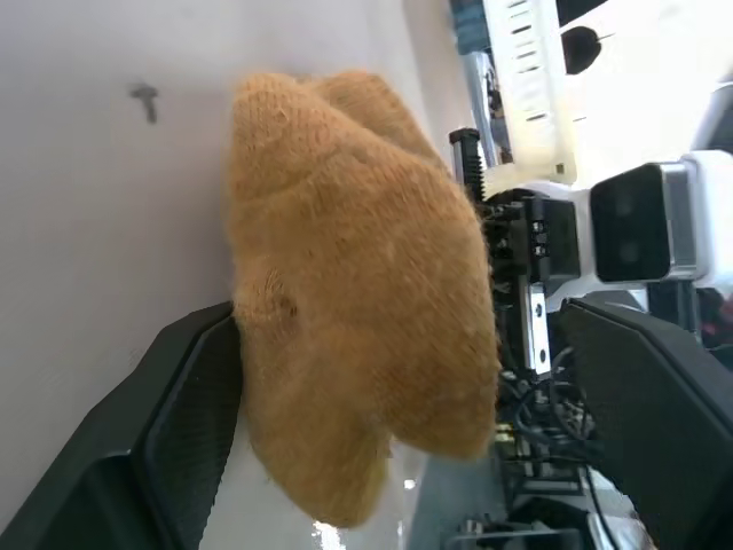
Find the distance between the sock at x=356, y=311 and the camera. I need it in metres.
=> 0.074 metres.
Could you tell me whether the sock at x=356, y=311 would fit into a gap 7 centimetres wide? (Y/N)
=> Y.
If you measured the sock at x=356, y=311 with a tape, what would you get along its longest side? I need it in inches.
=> 3.5 inches.
